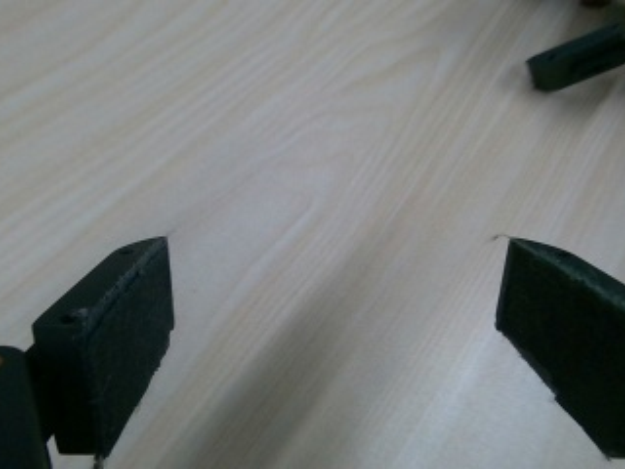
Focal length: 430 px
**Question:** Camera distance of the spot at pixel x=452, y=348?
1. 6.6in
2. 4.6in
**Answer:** 1.

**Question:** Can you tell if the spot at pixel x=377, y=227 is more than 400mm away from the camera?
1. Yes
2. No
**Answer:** 2.

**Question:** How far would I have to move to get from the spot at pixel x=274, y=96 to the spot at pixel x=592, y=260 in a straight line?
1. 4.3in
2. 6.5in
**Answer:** 2.

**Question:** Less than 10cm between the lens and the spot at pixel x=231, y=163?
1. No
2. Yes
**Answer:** 1.

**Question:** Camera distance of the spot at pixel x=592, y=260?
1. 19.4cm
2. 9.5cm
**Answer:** 1.

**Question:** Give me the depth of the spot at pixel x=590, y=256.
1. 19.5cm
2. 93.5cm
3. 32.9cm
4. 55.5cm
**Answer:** 1.

